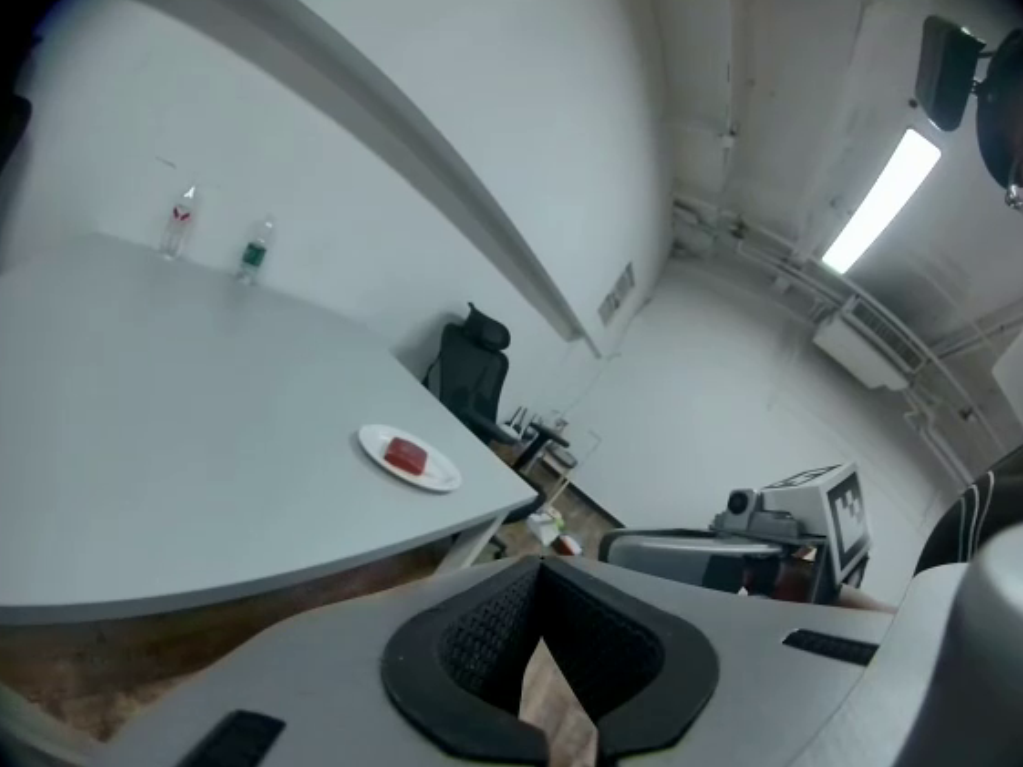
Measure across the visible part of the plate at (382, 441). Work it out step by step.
Actual span ≈ 17.2 cm
Opposite edges: (358, 433), (459, 484)
Apparent span = √((459 - 358)² + (484 - 433)²) = 113 px
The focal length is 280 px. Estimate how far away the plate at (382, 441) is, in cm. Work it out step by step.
Distance from the camera = focal length · actual span / apparent span = 280 · 17.2 / 113 = 42.6 cm
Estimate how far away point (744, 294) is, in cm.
240.4
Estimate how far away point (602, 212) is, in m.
1.453
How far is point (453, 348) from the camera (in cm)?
121.5
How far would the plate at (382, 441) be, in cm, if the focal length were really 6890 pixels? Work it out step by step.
Distance from the camera = focal length · actual span / apparent span = 6890 · 17.2 / 113 = 1048.7 cm
